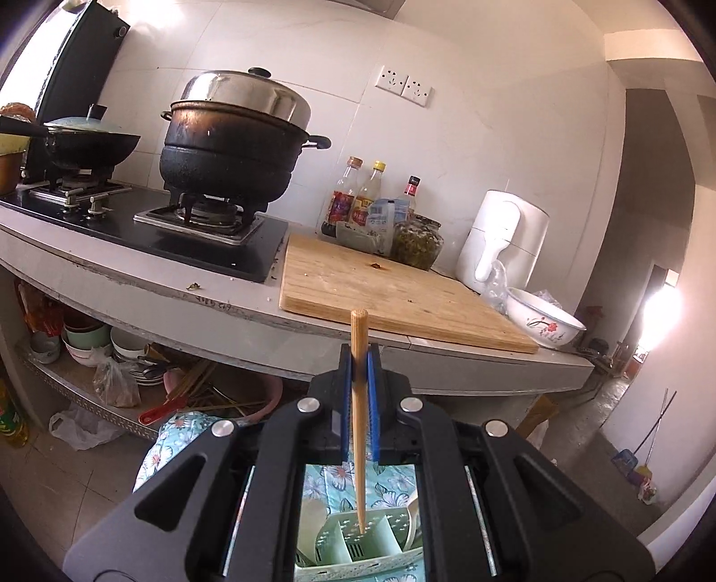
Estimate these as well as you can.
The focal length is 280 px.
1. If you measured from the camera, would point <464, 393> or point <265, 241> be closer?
point <464, 393>
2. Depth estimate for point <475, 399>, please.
approximately 0.598 m
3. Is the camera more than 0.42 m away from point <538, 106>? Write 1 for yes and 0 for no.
1
